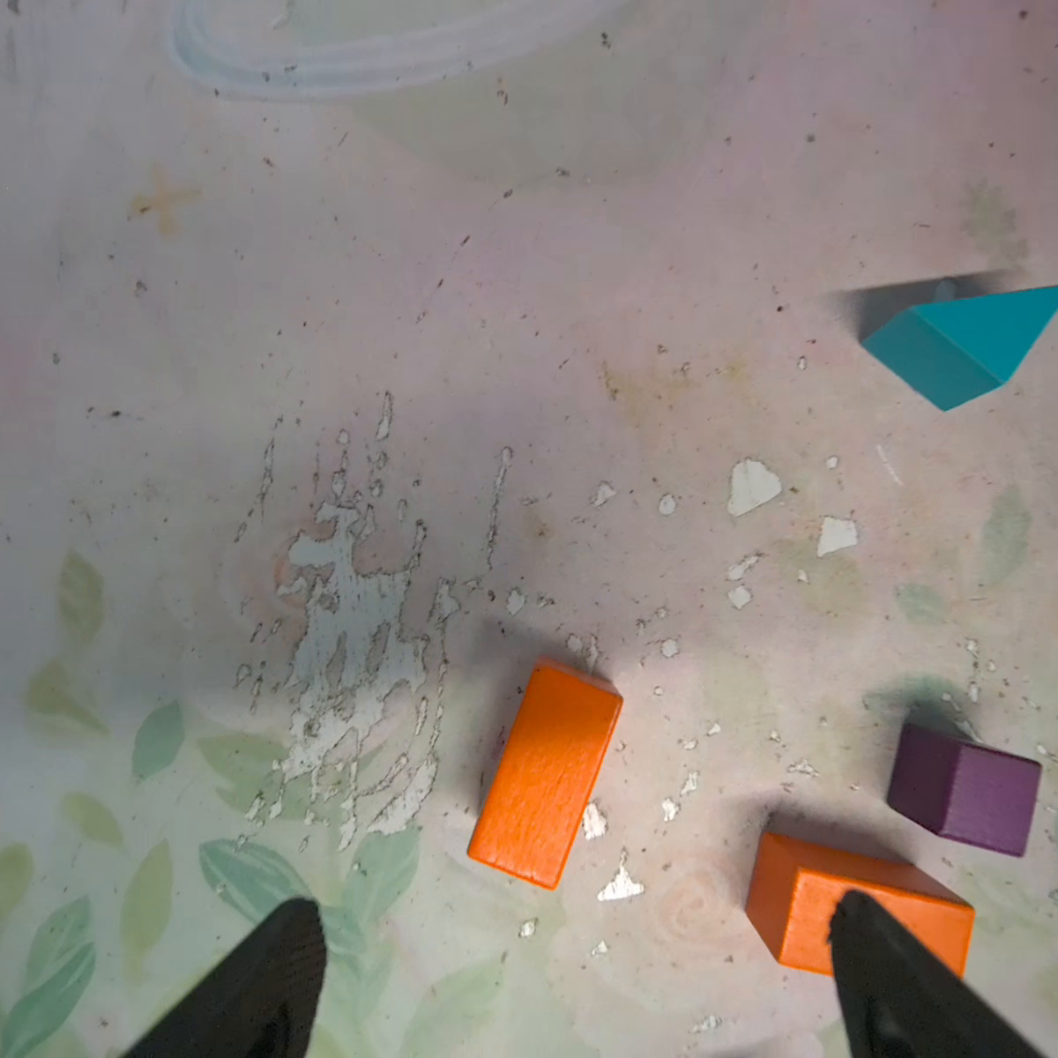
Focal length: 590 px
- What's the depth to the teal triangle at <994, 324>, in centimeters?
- 18.8 centimeters
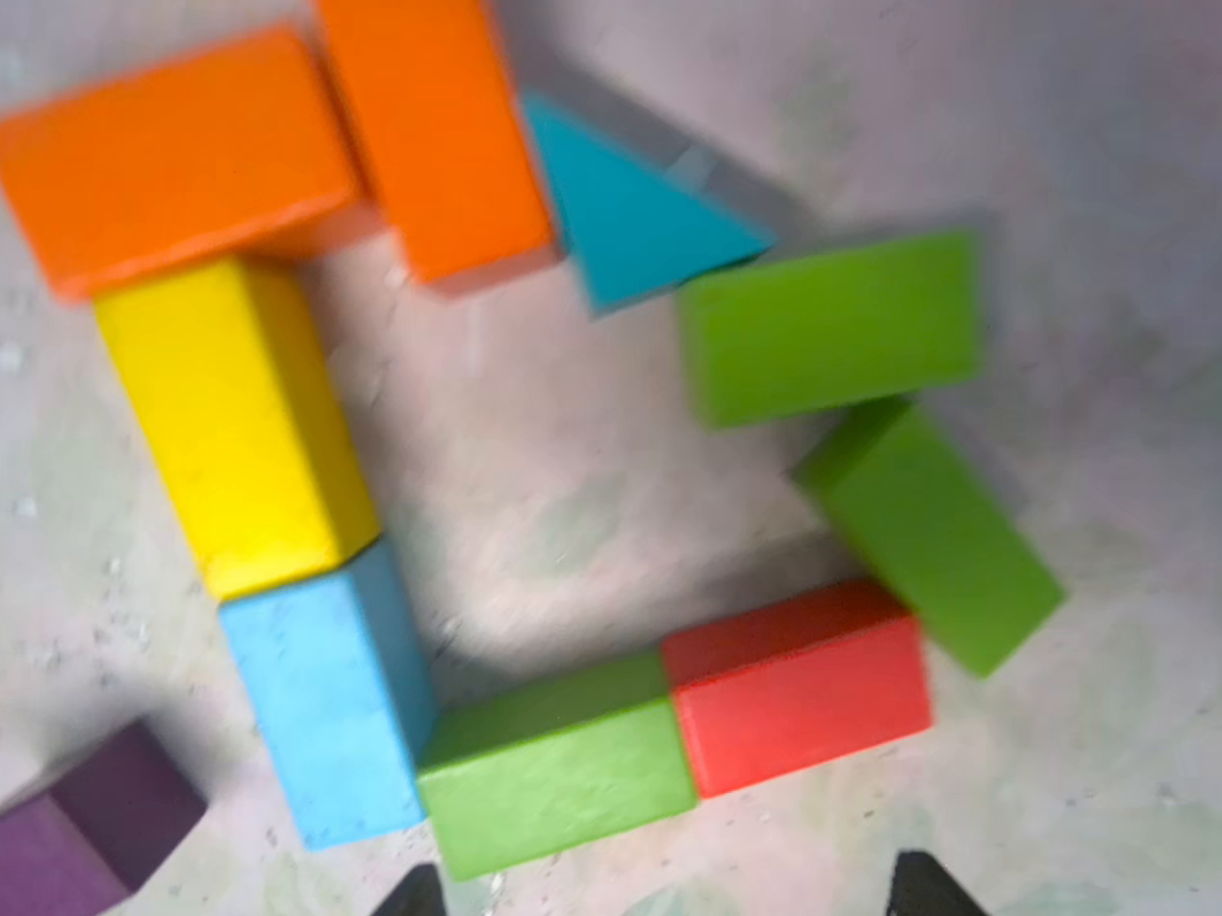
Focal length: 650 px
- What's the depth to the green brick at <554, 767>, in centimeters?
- 15.2 centimeters
